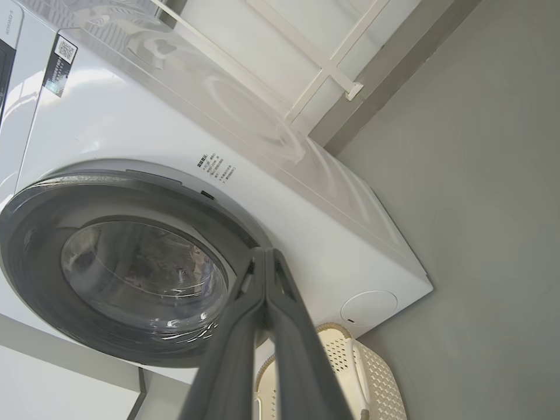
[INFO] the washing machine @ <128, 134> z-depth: 34.3 cm
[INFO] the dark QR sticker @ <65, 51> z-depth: 29.5 cm
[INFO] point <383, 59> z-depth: 107.2 cm
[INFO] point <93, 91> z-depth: 31.5 cm
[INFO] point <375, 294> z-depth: 51.3 cm
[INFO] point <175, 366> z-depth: 56.5 cm
